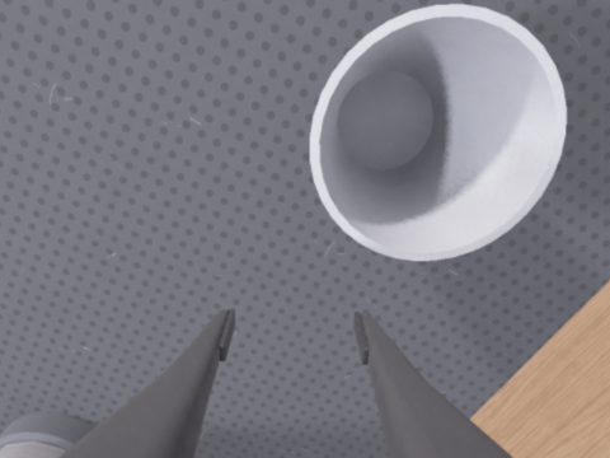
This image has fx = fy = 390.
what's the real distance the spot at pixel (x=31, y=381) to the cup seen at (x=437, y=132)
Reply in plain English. The distance of the spot at pixel (x=31, y=381) from the cup seen at (x=437, y=132) is about 31.8 cm.
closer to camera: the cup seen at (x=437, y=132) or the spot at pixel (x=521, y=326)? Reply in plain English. Between the cup seen at (x=437, y=132) and the spot at pixel (x=521, y=326), the lens is nearest to the cup seen at (x=437, y=132).
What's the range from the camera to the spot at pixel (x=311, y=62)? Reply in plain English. The z-distance from the camera to the spot at pixel (x=311, y=62) is 19.9 cm.
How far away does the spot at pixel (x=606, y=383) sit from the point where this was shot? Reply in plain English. The distance between the lens and the spot at pixel (x=606, y=383) is 114.5 cm.
